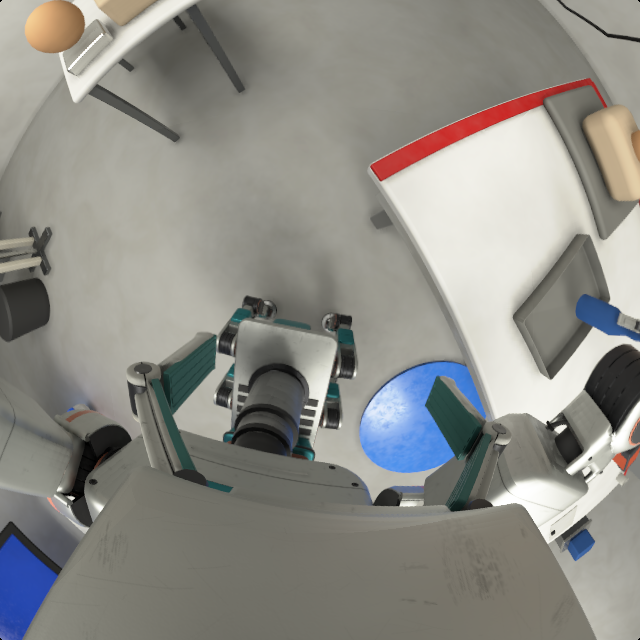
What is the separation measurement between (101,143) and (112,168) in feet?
0.834

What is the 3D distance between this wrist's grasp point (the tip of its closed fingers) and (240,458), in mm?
321

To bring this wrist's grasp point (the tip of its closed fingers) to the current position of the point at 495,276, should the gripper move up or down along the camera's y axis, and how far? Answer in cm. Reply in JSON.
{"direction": "up", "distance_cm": 13.3}

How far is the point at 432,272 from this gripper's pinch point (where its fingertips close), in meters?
0.461

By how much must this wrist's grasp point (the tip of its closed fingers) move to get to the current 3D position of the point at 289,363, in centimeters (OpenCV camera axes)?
(-9.6, 9.7, 63.9)

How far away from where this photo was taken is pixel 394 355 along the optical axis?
4.569 ft

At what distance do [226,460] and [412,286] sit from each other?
116.9 centimetres

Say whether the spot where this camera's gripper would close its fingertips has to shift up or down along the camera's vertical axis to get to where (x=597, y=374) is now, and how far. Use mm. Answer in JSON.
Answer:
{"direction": "down", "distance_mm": 25}

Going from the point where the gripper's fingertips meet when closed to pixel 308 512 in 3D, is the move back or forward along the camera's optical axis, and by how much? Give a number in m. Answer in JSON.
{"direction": "back", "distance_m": 0.126}

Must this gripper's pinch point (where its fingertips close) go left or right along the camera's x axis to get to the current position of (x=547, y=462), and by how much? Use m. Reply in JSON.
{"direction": "right", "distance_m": 0.209}

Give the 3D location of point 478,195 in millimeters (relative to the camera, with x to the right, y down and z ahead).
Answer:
(343, -270, 477)

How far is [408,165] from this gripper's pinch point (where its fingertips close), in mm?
480

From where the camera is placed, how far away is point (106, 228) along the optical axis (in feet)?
3.991

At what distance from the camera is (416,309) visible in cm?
132.4

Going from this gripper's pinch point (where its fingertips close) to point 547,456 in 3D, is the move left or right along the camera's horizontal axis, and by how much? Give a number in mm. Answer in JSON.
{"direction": "right", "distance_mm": 215}

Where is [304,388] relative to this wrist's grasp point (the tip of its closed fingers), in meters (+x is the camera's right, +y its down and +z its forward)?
(-0.052, 0.177, 0.649)

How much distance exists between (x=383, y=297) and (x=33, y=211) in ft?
8.804

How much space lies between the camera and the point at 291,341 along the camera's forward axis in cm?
78.9

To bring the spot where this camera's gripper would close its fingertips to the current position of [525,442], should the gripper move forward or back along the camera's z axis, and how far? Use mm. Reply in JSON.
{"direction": "forward", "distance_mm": 29}

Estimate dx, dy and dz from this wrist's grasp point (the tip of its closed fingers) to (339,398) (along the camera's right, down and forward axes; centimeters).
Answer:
(7.1, 26.8, 84.7)
